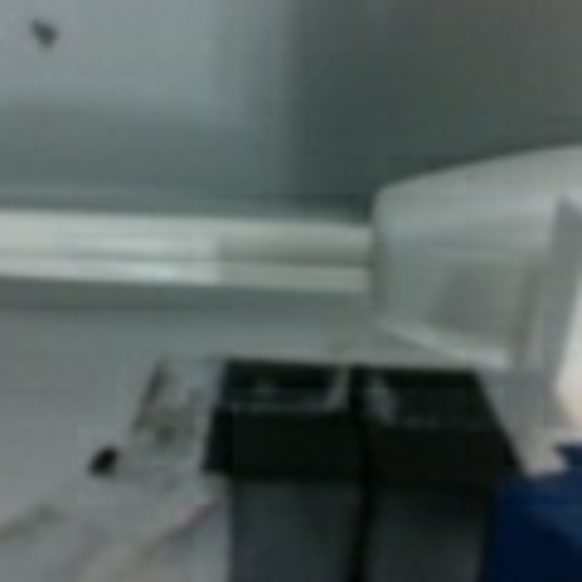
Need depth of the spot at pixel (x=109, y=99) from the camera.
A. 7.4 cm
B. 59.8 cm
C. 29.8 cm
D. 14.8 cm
A
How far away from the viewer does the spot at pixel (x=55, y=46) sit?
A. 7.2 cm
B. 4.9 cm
A
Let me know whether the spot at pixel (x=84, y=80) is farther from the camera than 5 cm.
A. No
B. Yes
B
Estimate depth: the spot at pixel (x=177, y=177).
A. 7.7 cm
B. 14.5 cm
A
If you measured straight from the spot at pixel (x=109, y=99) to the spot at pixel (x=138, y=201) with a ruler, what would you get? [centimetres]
1.0 cm.
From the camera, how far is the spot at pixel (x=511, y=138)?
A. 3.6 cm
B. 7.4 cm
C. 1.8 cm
B
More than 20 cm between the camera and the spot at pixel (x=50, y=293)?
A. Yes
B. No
B
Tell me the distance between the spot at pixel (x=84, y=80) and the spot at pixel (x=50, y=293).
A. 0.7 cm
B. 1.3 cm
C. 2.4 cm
C
